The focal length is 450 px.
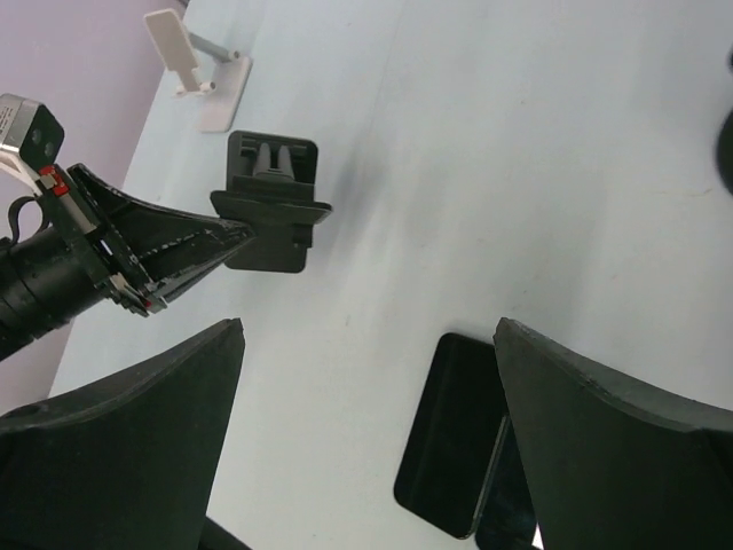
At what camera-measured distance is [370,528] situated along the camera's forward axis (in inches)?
14.73

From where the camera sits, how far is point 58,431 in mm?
63

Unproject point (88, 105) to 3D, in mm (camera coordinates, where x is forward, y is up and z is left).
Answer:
(675, 263, 431)

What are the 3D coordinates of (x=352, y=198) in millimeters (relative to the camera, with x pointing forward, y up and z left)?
(464, 82, 20)

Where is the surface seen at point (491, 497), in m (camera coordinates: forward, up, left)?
(0.328, -0.162, -0.089)

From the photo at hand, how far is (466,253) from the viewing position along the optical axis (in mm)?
389

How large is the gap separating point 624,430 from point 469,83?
416 millimetres

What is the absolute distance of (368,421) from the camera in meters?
0.398

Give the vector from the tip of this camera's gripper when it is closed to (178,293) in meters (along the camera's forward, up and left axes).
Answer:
(0.168, 0.006, 0.137)

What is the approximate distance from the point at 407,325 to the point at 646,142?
239mm

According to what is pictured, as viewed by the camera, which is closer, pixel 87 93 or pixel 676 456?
pixel 676 456

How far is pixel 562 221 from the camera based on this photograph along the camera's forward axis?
0.355 meters

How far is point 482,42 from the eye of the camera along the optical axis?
430 millimetres

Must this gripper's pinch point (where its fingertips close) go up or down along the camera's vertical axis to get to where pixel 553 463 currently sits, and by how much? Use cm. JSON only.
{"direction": "down", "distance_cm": 2.6}

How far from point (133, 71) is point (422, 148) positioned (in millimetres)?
560

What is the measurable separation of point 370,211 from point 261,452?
0.264 metres

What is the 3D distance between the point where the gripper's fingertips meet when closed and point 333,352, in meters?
0.290

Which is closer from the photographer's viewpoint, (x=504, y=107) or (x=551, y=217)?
(x=551, y=217)

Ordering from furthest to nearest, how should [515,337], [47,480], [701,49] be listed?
[701,49] → [515,337] → [47,480]

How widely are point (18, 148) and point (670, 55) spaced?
18.46 inches

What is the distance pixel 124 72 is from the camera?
70.7 cm

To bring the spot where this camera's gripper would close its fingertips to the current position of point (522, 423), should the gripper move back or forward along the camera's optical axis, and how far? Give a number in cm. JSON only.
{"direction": "back", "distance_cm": 2.7}

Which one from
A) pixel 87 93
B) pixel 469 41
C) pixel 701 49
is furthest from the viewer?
pixel 87 93

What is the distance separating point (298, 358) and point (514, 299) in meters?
0.219

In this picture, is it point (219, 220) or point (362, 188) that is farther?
point (362, 188)

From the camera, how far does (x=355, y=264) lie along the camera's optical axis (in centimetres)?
44.3

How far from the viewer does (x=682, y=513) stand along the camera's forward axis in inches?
2.47
